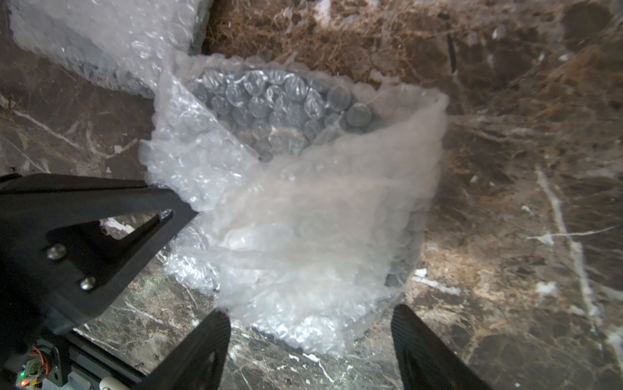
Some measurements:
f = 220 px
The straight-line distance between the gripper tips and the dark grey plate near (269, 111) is 8.7 cm.
